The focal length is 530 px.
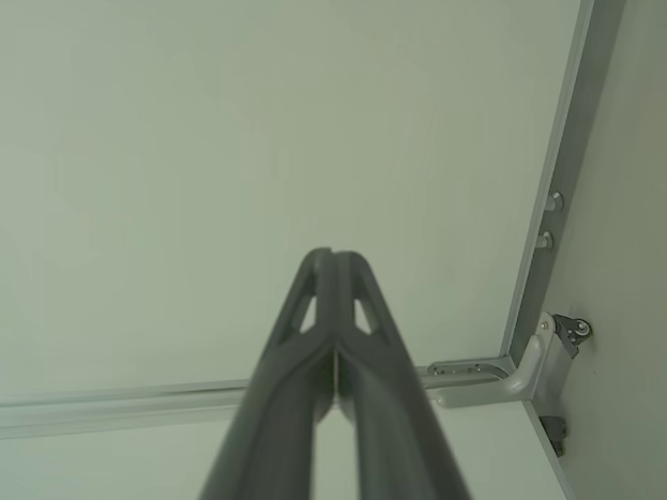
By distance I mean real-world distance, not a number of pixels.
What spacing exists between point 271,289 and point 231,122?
33.2cm

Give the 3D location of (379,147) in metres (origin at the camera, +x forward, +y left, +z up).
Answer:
(0.838, -0.074, 0.166)

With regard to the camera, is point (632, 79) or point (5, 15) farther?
point (632, 79)

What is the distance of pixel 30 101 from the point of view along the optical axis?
73.7 cm

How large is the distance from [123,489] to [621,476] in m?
0.838

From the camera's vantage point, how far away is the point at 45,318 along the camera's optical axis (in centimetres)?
97.4

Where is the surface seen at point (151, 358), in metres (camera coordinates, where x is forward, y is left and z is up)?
(1.060, 0.369, -0.219)

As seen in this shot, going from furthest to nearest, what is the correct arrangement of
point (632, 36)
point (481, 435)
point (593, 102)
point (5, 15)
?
point (481, 435) > point (593, 102) > point (632, 36) > point (5, 15)

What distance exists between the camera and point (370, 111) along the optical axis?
2.636ft

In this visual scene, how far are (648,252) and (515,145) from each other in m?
0.252

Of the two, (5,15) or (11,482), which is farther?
(11,482)

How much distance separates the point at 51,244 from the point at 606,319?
943mm

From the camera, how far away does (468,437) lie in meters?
0.971

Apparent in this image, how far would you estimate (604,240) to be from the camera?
2.844 feet

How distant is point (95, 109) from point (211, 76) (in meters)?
0.181

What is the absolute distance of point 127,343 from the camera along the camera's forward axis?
102.9 centimetres

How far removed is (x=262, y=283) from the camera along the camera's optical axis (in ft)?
3.203

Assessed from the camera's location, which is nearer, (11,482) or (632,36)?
(632,36)

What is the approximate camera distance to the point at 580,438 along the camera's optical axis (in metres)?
0.999

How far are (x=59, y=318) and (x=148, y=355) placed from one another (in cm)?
18.4

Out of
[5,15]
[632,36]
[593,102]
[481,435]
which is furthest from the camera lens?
[481,435]

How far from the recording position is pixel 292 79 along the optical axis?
0.761m

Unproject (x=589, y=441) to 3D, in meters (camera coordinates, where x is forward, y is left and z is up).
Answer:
(0.972, -0.461, -0.345)
